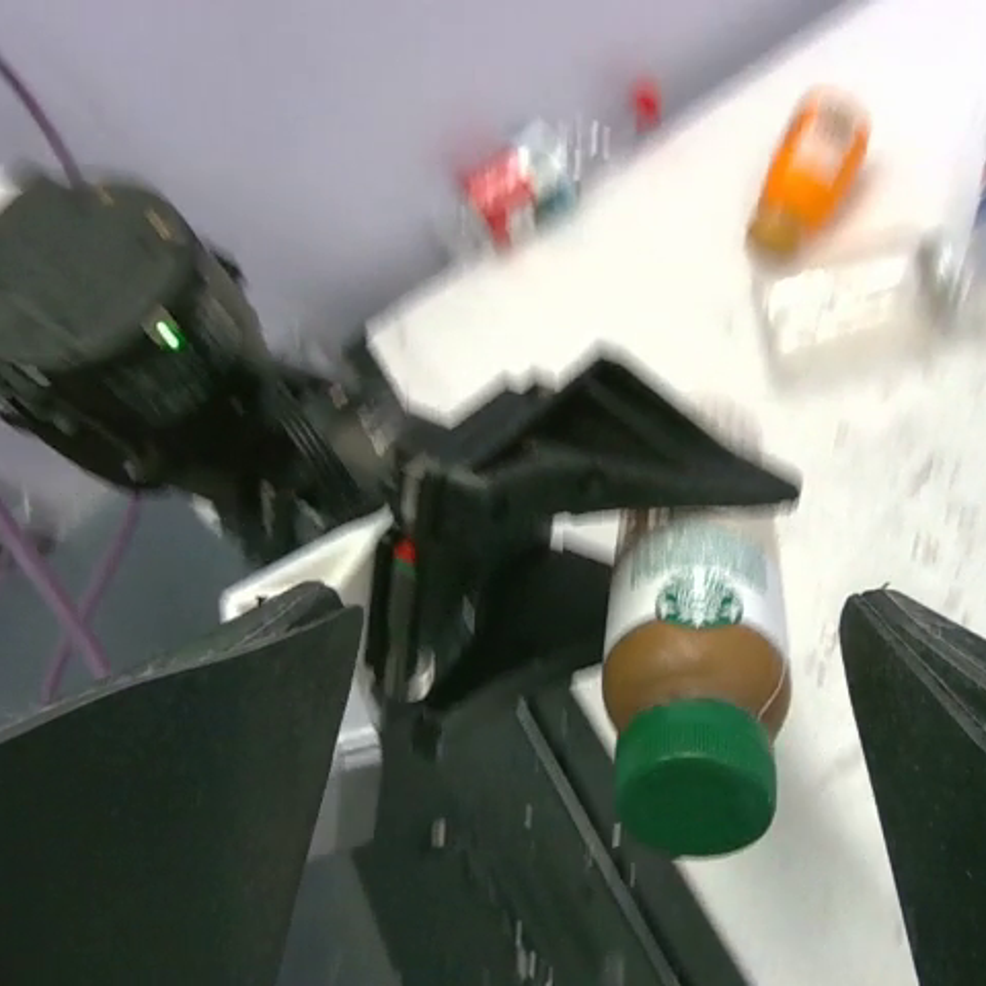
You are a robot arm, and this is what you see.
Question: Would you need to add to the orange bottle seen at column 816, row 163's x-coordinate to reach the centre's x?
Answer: no

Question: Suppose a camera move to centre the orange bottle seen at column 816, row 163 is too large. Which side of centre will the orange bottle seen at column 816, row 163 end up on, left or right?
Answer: left

